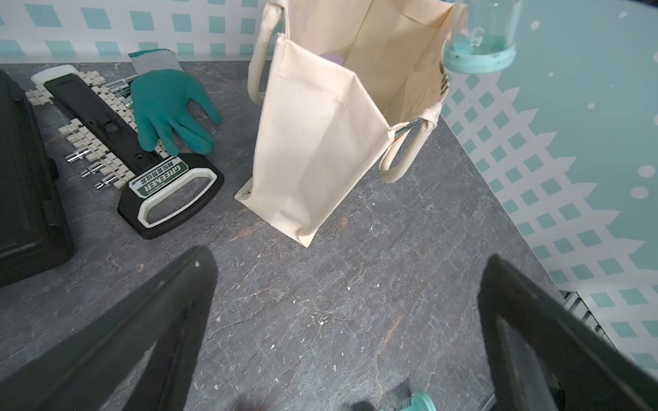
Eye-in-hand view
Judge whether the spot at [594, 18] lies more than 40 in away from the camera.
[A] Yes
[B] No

B

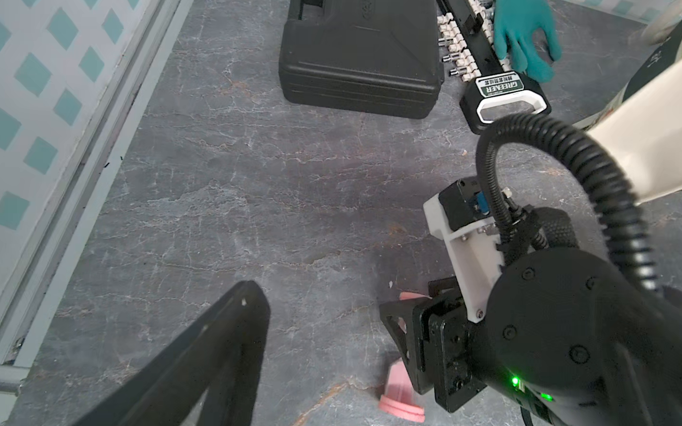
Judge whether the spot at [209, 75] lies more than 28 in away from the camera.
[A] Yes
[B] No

B

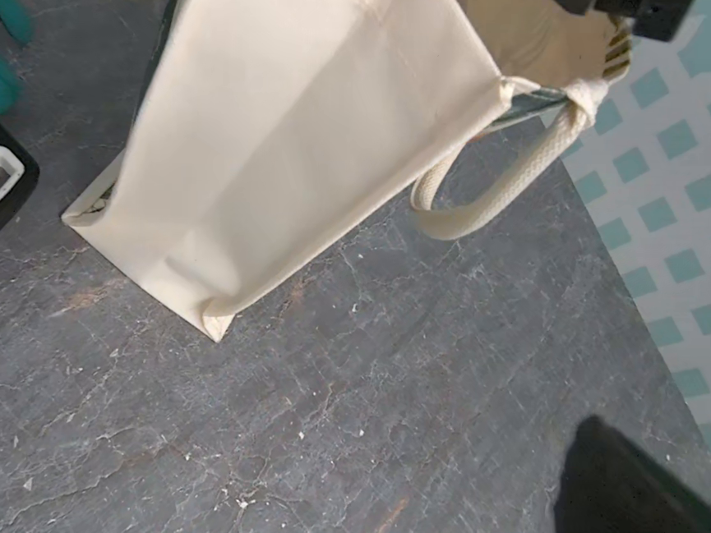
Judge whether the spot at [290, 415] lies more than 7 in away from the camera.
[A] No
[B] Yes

B

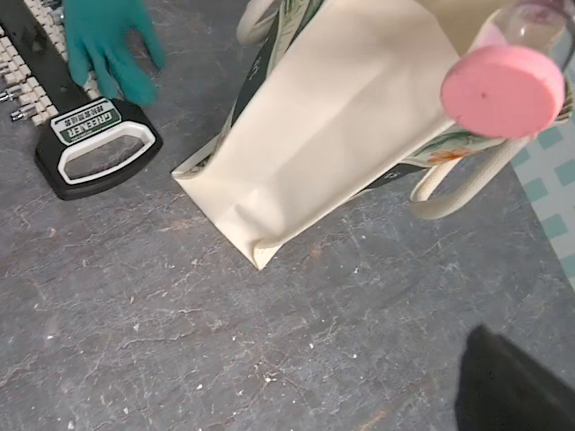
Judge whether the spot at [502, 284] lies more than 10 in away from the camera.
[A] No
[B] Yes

B

